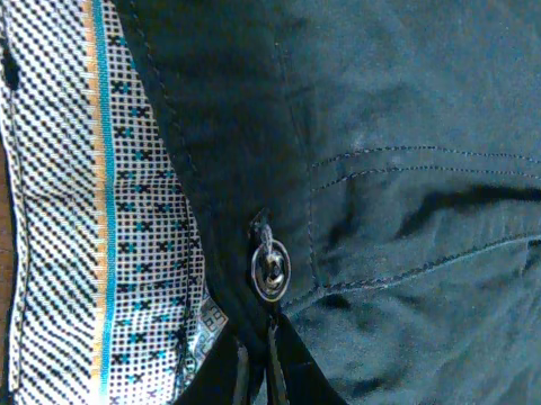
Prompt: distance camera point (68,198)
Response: Approximately 83 mm.

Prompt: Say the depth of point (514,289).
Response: Approximately 176 mm.

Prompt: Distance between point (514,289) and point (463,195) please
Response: Approximately 61 mm.

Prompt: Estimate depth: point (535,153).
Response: Approximately 176 mm.

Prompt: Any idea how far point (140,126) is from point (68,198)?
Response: Approximately 24 mm.

